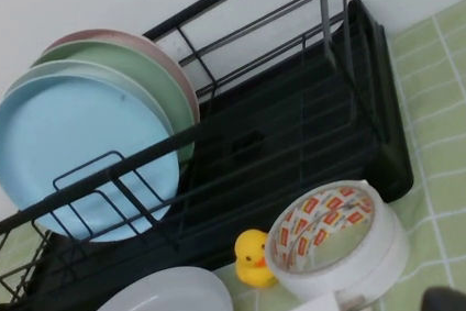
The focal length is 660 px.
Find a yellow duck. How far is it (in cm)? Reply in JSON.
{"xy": [253, 271], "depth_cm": 48.9}
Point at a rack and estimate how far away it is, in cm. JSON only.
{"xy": [292, 81], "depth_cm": 43.4}
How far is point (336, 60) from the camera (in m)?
0.440
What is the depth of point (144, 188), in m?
0.612
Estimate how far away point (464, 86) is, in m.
0.519
